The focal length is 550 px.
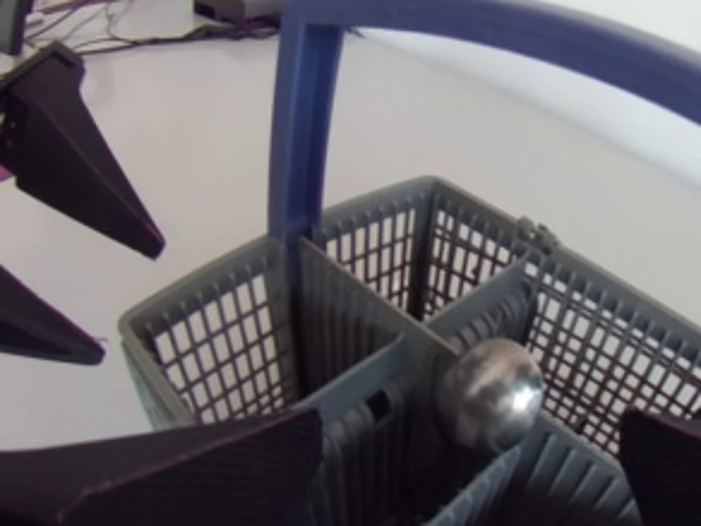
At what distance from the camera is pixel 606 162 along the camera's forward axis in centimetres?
53.9

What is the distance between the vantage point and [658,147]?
1.793 ft

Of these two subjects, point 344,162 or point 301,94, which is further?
point 344,162

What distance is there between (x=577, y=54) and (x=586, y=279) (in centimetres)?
12.6

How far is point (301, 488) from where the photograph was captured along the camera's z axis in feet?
0.322

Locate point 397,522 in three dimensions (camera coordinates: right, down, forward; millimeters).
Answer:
(16, 110, 215)

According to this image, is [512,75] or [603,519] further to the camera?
[512,75]

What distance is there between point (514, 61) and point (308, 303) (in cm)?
58.6

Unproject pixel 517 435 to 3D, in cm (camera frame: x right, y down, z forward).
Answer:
(4.4, 4.7, 13.8)

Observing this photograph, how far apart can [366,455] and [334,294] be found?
2.25 inches

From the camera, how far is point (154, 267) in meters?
0.375

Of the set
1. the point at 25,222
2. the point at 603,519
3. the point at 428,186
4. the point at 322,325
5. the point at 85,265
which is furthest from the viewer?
the point at 25,222

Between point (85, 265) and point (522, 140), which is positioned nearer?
point (85, 265)

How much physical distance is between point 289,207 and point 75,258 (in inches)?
10.78

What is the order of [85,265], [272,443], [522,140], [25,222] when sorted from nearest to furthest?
[272,443], [85,265], [25,222], [522,140]

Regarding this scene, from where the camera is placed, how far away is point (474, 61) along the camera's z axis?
72.3 cm

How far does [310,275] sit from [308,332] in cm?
2.8

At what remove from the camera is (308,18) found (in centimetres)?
13.9

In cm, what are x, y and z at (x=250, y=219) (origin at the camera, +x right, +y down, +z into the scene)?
(-7.9, -3.4, 42.5)

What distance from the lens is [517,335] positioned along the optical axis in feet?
0.705

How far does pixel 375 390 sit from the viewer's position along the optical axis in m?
0.173

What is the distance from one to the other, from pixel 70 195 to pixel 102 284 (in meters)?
0.173

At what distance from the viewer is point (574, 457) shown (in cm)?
13.7
